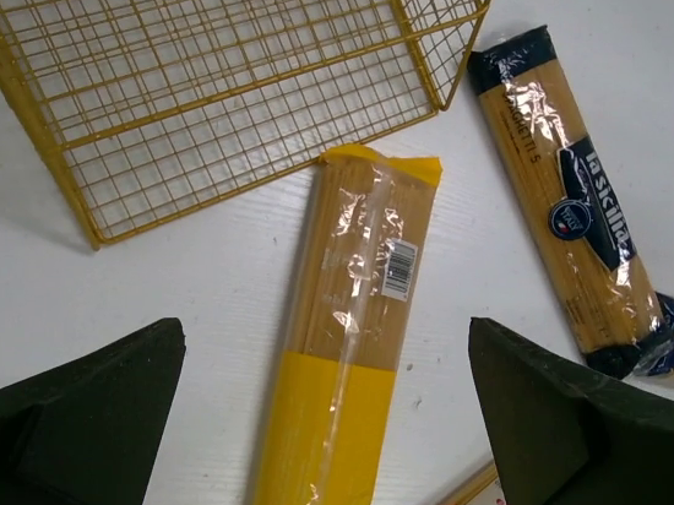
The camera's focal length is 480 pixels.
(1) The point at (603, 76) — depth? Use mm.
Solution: Roughly 424 mm from the viewpoint.
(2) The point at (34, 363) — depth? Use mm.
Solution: Roughly 263 mm from the viewpoint.
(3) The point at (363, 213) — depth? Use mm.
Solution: Roughly 308 mm from the viewpoint.
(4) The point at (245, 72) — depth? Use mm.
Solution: Roughly 314 mm from the viewpoint.
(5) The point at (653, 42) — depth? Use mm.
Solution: Roughly 449 mm from the viewpoint.
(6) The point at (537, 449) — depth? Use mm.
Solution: Roughly 97 mm from the viewpoint.
